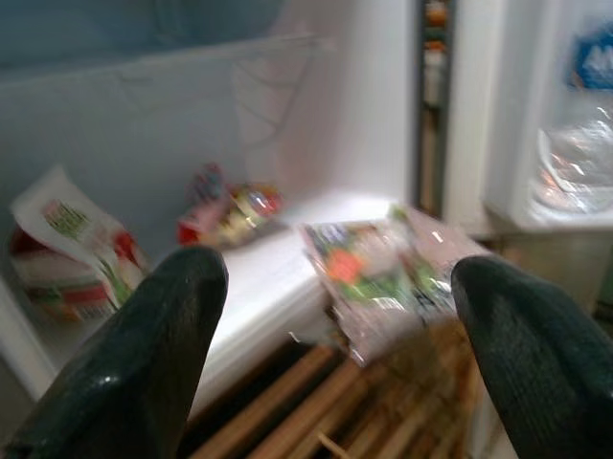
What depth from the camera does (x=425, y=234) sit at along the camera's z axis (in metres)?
0.40

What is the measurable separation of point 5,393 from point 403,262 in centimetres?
27.7

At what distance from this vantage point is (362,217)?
434 mm

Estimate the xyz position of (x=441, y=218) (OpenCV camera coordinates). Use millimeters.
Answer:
(146, -16, 425)

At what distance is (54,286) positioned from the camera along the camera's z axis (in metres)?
0.29

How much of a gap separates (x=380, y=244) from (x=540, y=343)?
0.28 metres

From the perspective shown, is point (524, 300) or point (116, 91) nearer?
point (524, 300)

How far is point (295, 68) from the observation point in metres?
0.46

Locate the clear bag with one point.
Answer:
[379, 277]

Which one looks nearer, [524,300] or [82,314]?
[524,300]

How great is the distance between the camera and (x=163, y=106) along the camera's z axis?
404 mm

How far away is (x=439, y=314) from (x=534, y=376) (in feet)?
0.89

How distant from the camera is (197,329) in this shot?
0.265ft

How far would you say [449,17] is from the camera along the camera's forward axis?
332mm

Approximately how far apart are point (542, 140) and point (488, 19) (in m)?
0.11

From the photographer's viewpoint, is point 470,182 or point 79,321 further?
point 470,182

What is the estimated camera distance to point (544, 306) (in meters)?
0.07

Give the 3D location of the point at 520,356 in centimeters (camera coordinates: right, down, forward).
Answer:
(3.9, 2.3, 7.1)
